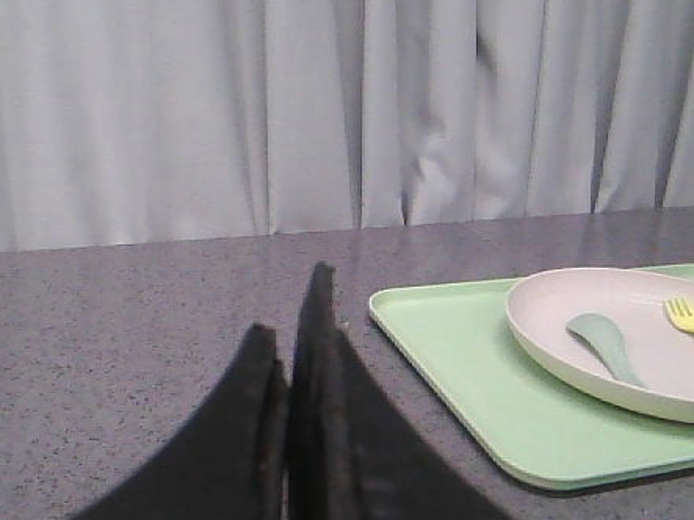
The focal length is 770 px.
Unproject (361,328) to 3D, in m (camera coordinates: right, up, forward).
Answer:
(0.011, -0.056, 0.637)

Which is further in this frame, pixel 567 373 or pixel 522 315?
pixel 522 315

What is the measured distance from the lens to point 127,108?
746mm

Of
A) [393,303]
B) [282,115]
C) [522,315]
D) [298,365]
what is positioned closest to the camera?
[298,365]

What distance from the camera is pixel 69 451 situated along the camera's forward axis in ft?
1.524

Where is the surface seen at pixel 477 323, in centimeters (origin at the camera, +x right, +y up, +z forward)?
(10.7, -5.2, 64.9)

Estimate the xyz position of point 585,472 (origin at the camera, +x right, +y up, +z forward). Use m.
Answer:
(0.139, -0.123, 0.472)

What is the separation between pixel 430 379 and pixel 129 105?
16.27 inches

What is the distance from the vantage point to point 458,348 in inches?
23.75

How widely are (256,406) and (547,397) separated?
18.95 inches

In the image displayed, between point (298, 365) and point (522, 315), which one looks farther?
point (522, 315)

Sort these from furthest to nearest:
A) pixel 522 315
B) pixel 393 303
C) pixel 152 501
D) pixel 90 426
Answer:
pixel 393 303 > pixel 522 315 > pixel 90 426 > pixel 152 501

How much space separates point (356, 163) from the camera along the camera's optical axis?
0.859 m

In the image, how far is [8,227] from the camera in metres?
0.754

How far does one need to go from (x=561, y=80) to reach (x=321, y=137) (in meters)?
0.297

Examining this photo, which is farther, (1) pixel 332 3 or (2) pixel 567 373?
(1) pixel 332 3

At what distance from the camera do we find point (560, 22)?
0.866 meters

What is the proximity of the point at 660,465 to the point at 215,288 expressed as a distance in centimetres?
38.8

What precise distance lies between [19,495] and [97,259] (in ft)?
1.175

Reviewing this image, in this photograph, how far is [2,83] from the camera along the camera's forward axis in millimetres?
704

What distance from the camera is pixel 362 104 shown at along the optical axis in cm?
82.4

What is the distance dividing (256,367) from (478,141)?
0.827 metres

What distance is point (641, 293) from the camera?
692mm
